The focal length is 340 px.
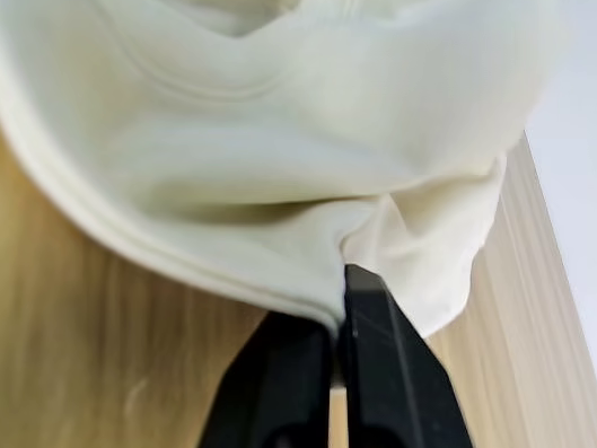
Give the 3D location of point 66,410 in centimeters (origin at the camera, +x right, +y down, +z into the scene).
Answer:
(-5.4, 4.3, 7.8)

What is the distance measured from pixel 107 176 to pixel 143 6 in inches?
2.48

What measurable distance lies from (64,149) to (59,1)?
0.161 ft

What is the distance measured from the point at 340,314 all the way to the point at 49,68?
0.106m

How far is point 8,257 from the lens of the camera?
3.28 inches

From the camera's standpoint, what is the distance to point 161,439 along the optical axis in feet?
0.256

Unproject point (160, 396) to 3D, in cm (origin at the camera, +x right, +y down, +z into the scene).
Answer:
(-3.3, 4.1, 8.0)

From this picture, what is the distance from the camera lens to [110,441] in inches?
3.04

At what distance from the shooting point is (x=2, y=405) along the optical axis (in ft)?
0.250

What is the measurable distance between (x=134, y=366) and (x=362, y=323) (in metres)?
0.056

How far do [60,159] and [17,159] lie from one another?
1.2 centimetres

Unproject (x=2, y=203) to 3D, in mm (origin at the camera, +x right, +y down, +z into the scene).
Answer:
(-74, -5, 88)

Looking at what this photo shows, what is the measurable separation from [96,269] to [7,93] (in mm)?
52

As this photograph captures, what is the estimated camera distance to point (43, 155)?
93 millimetres

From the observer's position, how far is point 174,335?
0.084 metres

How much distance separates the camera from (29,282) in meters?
0.083

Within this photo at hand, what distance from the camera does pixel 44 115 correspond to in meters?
0.096

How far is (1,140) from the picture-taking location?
94mm
